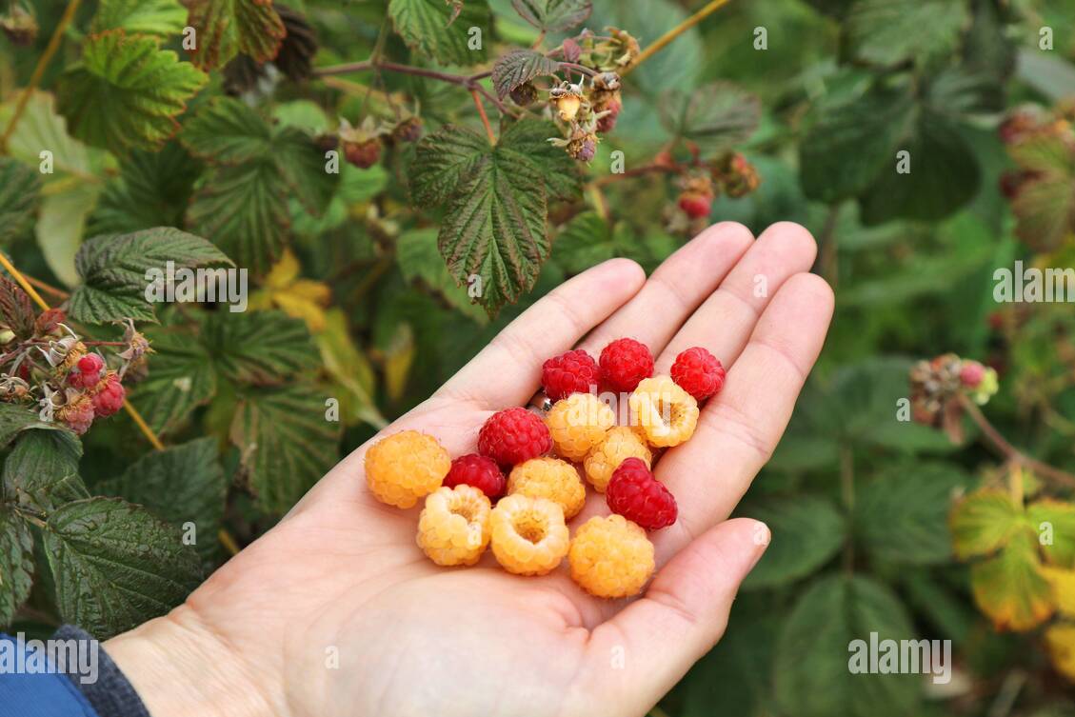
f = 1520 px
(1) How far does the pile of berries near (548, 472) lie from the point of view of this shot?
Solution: Approximately 39.3 centimetres
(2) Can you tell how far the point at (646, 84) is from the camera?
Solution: Approximately 49.0 centimetres
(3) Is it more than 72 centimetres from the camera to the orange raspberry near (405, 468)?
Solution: No
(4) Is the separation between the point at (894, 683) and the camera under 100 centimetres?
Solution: Yes
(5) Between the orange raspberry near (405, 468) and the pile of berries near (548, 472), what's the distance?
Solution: Approximately 4.0 centimetres
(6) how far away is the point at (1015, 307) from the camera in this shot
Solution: Approximately 52.7 centimetres
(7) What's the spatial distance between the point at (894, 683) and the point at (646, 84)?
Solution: Approximately 20.6 centimetres
